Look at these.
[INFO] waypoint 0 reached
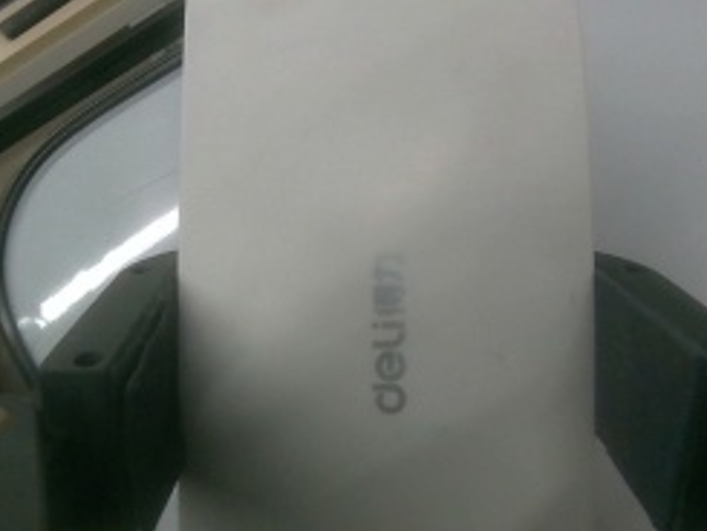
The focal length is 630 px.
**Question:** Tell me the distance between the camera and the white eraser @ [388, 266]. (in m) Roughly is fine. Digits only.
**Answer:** 0.09

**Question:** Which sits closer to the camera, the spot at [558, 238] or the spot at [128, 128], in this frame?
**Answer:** spot at [558, 238]

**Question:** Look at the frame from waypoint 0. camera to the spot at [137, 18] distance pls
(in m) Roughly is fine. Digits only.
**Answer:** 1.01

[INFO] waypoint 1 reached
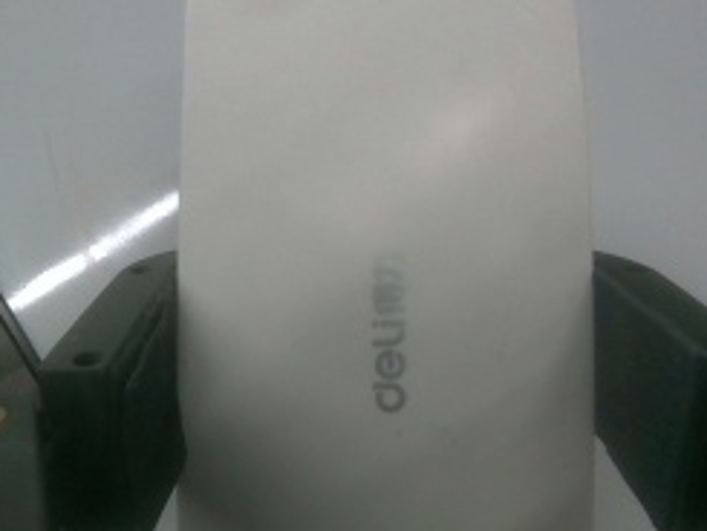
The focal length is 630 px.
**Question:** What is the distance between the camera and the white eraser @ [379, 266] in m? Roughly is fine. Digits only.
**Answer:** 0.09

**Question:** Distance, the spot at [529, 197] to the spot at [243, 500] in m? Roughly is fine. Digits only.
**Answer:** 0.06

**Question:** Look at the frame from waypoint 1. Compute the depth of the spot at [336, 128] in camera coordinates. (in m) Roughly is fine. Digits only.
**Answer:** 0.09

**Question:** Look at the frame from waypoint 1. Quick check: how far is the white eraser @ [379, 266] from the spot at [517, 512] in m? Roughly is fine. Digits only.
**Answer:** 0.04

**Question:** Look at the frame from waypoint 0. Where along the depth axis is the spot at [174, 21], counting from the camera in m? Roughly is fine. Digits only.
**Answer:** 0.93

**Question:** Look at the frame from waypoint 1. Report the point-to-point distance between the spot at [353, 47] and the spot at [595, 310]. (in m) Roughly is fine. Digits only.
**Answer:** 0.05

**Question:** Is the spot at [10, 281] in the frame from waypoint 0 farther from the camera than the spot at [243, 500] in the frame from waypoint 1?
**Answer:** Yes

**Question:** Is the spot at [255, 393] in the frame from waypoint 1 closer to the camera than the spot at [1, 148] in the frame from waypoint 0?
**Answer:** Yes

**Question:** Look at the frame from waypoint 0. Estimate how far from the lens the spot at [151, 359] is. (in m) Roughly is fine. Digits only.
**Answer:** 0.08

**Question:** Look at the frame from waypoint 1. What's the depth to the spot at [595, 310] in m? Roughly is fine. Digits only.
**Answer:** 0.09

